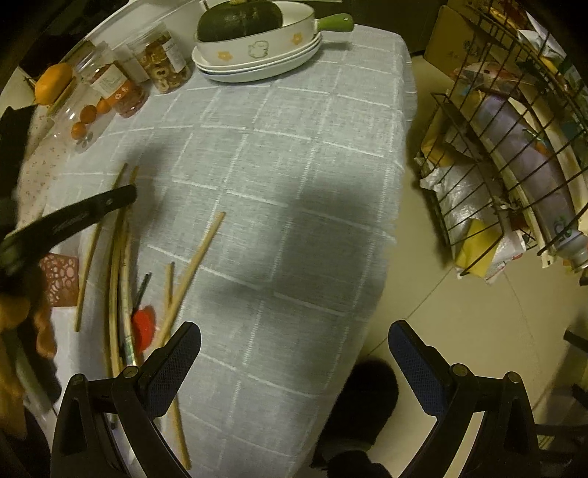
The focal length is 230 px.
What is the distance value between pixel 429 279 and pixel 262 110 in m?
0.424

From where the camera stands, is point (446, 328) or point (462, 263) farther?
point (446, 328)

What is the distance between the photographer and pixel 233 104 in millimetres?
207

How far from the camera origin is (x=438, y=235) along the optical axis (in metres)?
0.416

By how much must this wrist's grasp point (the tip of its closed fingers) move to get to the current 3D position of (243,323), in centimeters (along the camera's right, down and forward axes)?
(-4.3, 1.6, 4.4)

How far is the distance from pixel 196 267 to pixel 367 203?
15.4cm

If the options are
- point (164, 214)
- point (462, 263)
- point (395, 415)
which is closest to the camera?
point (164, 214)

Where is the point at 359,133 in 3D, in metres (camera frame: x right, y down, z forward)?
(0.062, -0.119, 0.186)

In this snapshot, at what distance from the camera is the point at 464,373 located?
6.0 cm

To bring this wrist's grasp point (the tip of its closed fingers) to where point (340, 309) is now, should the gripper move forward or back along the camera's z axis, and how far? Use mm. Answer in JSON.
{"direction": "forward", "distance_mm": 39}

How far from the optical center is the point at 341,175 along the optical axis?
182 mm

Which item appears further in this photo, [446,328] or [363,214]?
[446,328]

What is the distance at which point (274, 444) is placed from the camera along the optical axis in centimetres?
15.3

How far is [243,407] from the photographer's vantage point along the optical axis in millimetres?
161

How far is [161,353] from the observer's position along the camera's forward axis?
0.243ft

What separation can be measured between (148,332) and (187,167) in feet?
0.548

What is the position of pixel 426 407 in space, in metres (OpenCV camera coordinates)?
(0.050, 0.057, 0.062)

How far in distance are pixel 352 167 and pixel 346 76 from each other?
0.138 metres

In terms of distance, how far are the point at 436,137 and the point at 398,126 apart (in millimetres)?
218

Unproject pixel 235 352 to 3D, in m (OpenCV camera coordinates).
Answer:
(-0.049, 0.076, 0.170)

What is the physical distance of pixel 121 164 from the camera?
21.3cm

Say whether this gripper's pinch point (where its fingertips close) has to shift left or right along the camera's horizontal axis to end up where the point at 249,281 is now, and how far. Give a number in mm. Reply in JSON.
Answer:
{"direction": "left", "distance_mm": 38}

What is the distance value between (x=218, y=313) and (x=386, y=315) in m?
0.339

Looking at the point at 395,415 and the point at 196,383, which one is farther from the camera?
the point at 395,415

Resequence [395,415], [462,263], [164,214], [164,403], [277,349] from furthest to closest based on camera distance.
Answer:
[395,415] → [462,263] → [164,214] → [277,349] → [164,403]

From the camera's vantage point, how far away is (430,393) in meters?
0.062

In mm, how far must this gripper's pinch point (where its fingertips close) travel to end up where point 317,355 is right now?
54
